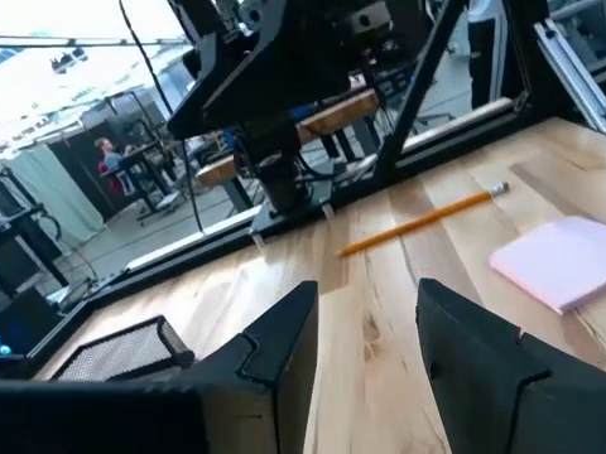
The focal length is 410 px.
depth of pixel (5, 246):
3.8 meters
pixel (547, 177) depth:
0.4 meters
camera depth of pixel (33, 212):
4.0 meters
